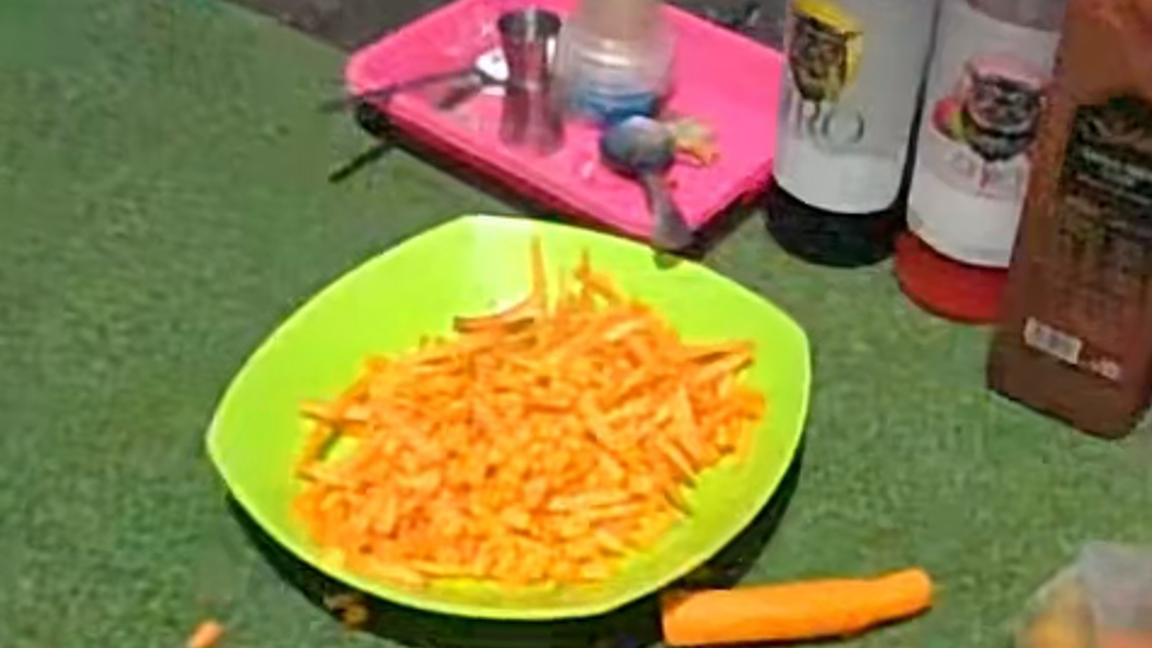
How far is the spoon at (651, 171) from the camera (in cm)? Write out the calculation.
Edge pixels: (638, 112), (659, 251)
Real size across the view ≈ 7.1 cm
Size in the image = √((659 − 638)² + (251 − 112)²) = 141 px
Focal length ≈ 1380 px
Distance = focal length × real size ÷ size in the image = 1380 × 7.1 ÷ 141 = 69.5 cm
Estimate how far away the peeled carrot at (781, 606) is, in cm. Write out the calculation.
Edge pixels: (659, 625), (934, 599)
Real size across the view ≈ 10.2 cm
Size in the image = √((934 − 659)² + (625 − 599)²) = 276 px
Distance = focal length × real size ÷ size in the image = 1380 × 10.2 ÷ 276 = 51.0 cm
